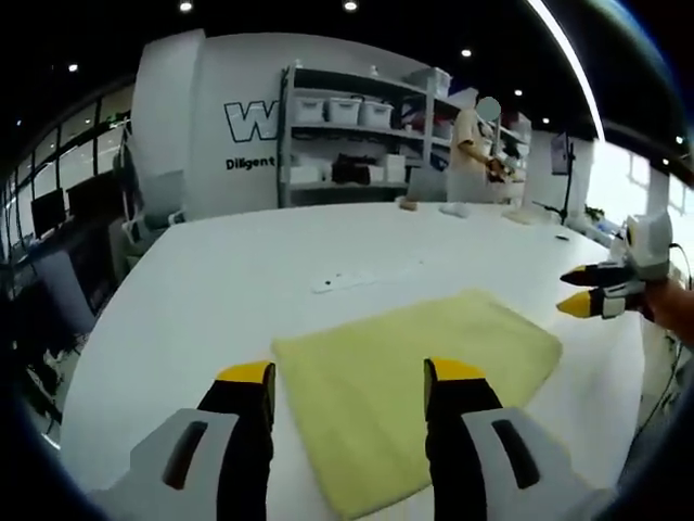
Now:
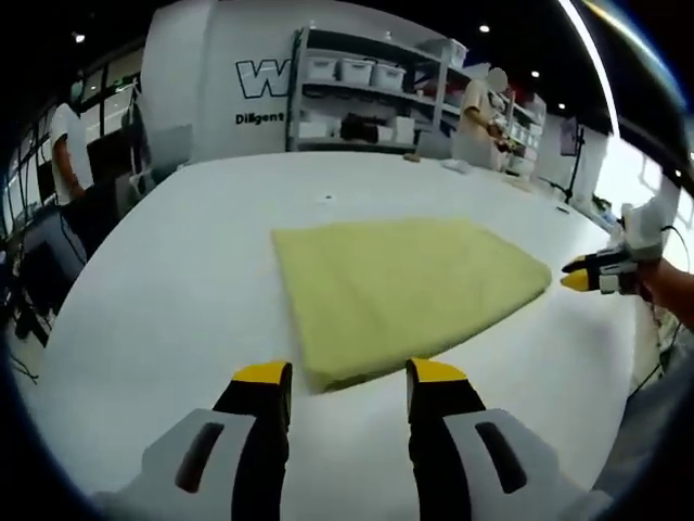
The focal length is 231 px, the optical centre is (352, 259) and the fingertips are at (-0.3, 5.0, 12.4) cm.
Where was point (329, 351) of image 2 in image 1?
[346, 489]
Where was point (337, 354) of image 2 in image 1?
[354, 491]
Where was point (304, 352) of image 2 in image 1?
[323, 489]
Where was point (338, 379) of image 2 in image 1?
[357, 513]
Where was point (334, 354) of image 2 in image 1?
[352, 492]
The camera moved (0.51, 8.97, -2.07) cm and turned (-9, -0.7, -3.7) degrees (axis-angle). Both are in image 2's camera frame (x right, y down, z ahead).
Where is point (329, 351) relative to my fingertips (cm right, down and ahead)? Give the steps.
Match in image 1: (346, 489)
Lens distortion: too large to triangulate
Depth by eye ≈ 15.7 cm
Right of the camera ≈ -1.7 cm
Down from the camera ≈ 6.6 cm
Offset = (right, down, depth) - fingertips = (-1.7, 6.6, 15.7) - (-0.3, 5.0, 12.4) = (-1.4, 1.6, 3.3) cm
Between the fingers? no
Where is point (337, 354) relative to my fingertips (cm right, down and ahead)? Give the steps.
Match in image 1: (354, 491)
Lens distortion: too large to triangulate
Depth by eye ≈ 15.6 cm
Right of the camera ≈ -1.1 cm
Down from the camera ≈ 6.8 cm
Offset = (right, down, depth) - fingertips = (-1.1, 6.8, 15.6) - (-0.3, 5.0, 12.4) = (-0.8, 1.8, 3.2) cm
Between the fingers? no
